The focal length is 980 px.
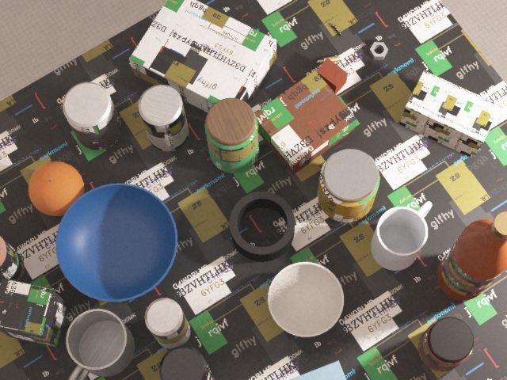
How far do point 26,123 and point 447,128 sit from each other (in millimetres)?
670

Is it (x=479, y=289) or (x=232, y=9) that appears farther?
(x=232, y=9)

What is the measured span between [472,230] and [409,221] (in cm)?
18.1

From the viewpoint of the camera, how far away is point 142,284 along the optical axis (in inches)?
58.52

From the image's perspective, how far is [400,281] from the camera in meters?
1.499

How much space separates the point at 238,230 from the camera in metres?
1.528

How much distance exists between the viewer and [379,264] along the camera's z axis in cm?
150.6

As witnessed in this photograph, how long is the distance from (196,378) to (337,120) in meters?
0.461

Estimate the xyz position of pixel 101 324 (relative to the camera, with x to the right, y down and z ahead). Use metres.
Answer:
(-0.229, 0.204, 1.484)

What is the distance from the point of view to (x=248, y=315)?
1.488 metres

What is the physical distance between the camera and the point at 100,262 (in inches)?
59.57

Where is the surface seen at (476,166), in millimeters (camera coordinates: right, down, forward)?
(352, -37, 1552)

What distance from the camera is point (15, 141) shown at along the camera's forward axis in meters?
1.581

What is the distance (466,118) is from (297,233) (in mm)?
312

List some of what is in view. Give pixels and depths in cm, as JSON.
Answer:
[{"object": "bowl", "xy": [306, 299], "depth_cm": 149.0}, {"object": "jar", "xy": [232, 135], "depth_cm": 143.1}]

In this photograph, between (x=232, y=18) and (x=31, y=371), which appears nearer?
(x=31, y=371)

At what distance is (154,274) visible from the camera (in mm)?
1492
